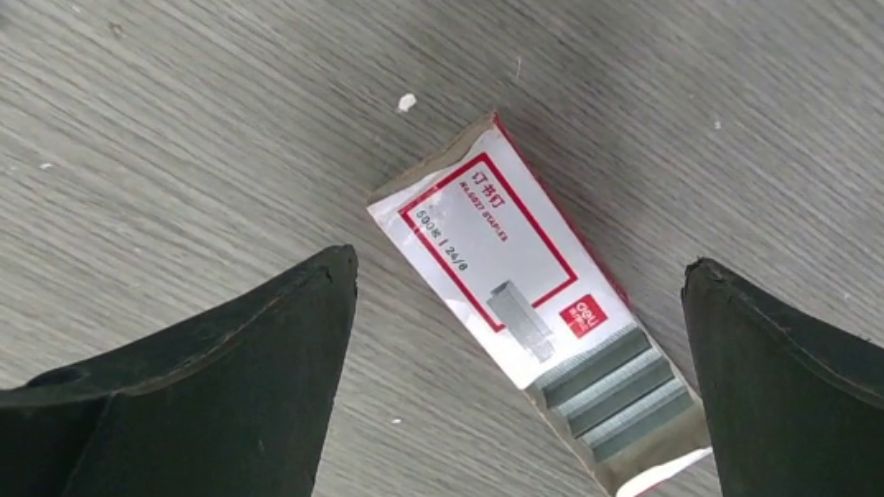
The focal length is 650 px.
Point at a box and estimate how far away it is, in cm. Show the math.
Location: (469, 214)
Opposite edges: (493, 358), (607, 276)
Span in pixels = sqrt((607 - 493)^2 + (358 - 276)^2) = 140 px
True span: about 3.8 cm
Distance from the camera = focal length * true span / span in pixels = 650 * 3.8 / 140 = 17.6 cm
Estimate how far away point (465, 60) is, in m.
0.161
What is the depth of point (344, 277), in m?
0.143
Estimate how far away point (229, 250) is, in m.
0.171
